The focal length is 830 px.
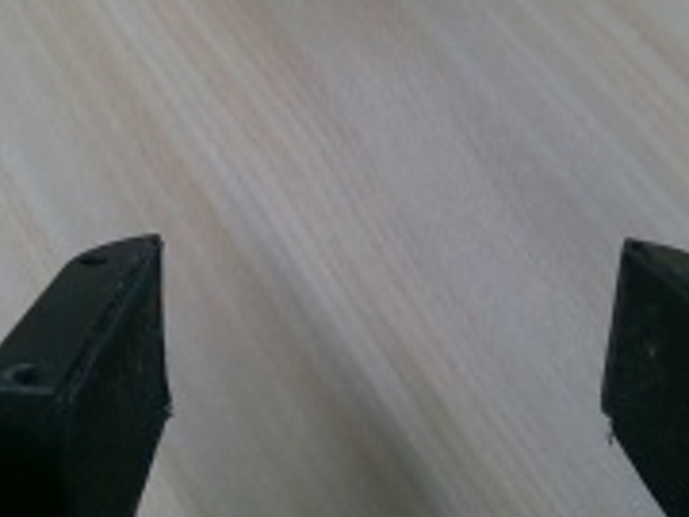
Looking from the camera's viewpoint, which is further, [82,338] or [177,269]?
[177,269]

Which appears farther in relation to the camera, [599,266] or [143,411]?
[599,266]

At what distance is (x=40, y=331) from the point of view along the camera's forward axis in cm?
7.7

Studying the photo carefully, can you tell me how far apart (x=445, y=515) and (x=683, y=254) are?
0.212ft

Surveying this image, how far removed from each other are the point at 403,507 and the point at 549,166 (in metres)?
0.067

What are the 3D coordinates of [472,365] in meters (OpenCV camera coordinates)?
(0.022, 0.019, 0.146)

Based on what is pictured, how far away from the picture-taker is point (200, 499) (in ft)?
0.448

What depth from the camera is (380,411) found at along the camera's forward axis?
5.61 inches

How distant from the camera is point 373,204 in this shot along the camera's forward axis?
152mm

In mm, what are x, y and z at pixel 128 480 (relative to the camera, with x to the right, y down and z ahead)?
(-23, 24, 88)

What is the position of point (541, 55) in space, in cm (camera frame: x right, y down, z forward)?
(3.8, -3.9, 16.2)

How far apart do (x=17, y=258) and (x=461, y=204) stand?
8.0 cm

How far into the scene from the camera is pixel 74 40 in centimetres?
15.5

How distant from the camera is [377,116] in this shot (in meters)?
0.156

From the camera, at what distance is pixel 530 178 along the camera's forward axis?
15.6 cm

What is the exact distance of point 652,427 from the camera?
3.68 inches

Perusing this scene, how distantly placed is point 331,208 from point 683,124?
0.230 feet

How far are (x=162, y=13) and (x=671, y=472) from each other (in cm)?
12.0

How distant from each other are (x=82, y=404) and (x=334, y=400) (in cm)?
7.4

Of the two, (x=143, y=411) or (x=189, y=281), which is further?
(x=189, y=281)

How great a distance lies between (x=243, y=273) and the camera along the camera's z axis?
14.7 cm
